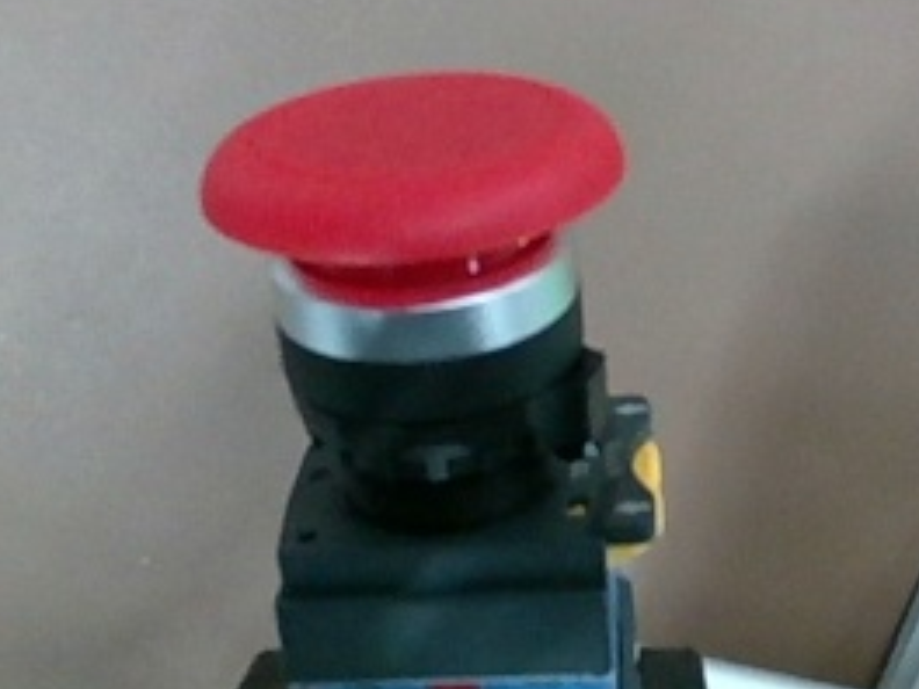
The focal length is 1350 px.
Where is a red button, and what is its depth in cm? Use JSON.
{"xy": [426, 186], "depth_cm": 12.1}
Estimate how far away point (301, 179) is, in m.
0.125
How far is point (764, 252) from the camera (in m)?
0.450
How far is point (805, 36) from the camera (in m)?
0.423
